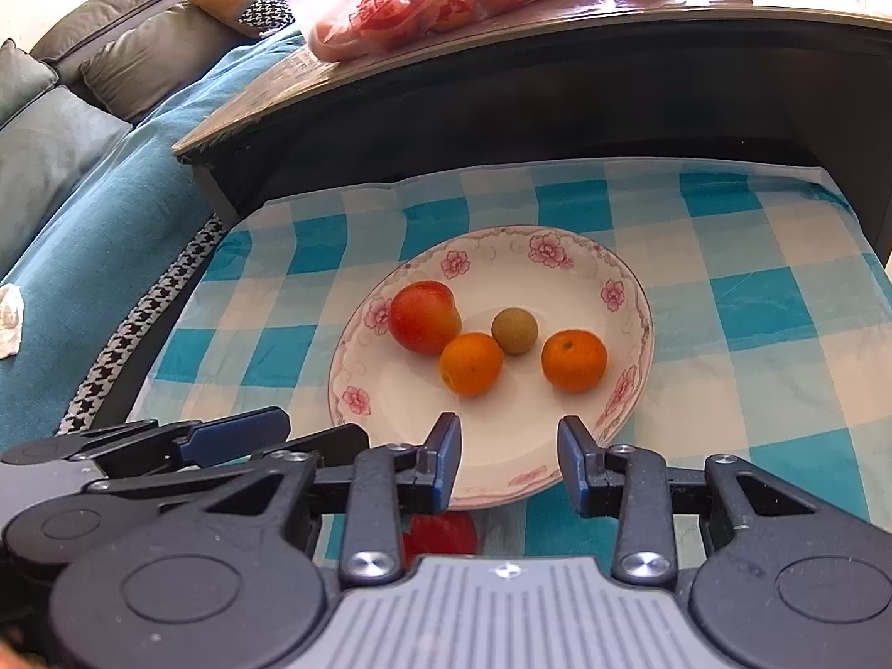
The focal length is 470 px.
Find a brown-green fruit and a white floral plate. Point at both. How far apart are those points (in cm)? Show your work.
Brown-green fruit: at (514, 326), depth: about 25.8 cm
White floral plate: at (570, 281), depth: about 28.2 cm
Gap in the image plane: about 4.4 cm
Depth gap = 28.2 - 25.8 = 2.4 cm
Straight-line distance = sqrt(gap in the image plane^2 + depth gap^2) = sqrt(4.4^2 + 2.4^2) = 5.0 cm
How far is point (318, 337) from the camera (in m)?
0.329
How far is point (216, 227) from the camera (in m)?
0.438
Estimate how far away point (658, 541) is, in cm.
6.3
